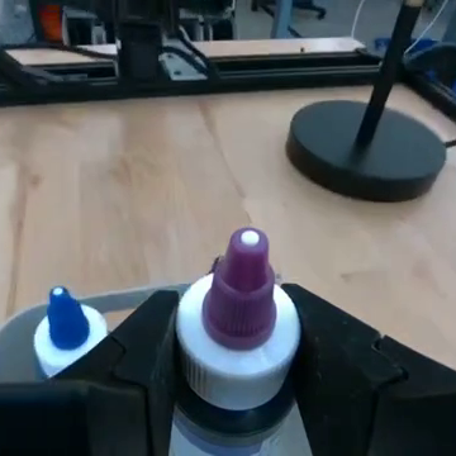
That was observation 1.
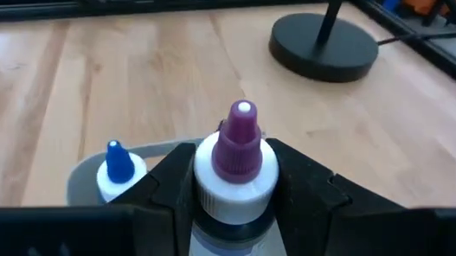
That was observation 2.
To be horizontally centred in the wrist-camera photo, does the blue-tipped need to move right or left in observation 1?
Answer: right
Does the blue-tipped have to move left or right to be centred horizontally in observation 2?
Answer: right
